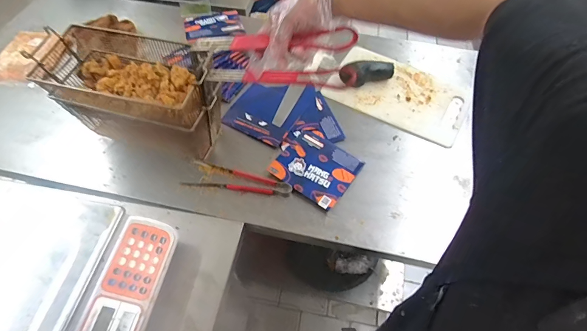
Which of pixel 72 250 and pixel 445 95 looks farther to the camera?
pixel 445 95

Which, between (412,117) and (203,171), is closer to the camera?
(203,171)

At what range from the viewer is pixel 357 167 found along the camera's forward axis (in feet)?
2.586

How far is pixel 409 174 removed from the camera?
797mm

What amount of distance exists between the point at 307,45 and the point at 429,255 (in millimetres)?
476

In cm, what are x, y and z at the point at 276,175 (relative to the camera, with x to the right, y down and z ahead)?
(-3.9, 2.3, 77.0)

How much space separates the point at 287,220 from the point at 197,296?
22.4cm

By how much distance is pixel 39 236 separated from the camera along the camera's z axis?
0.576 meters

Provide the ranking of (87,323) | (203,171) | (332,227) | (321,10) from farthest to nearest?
(203,171) → (332,227) → (87,323) → (321,10)

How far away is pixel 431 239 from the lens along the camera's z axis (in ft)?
2.309

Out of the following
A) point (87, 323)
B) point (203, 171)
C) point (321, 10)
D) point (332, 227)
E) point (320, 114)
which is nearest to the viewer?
point (321, 10)

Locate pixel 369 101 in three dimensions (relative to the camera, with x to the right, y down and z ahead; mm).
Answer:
(200, -168, 895)

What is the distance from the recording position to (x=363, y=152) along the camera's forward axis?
822 mm

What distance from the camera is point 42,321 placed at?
19.91 inches

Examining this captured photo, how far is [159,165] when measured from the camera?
772 mm

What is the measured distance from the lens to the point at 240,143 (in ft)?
2.659

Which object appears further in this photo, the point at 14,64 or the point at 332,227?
the point at 14,64

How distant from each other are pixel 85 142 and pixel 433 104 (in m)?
0.899

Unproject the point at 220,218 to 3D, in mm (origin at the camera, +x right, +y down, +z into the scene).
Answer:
(-154, 112, 720)

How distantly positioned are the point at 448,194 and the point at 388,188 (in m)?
0.130

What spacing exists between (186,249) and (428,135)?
618mm

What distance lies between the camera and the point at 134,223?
24.05 inches

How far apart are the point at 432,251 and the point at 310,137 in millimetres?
368
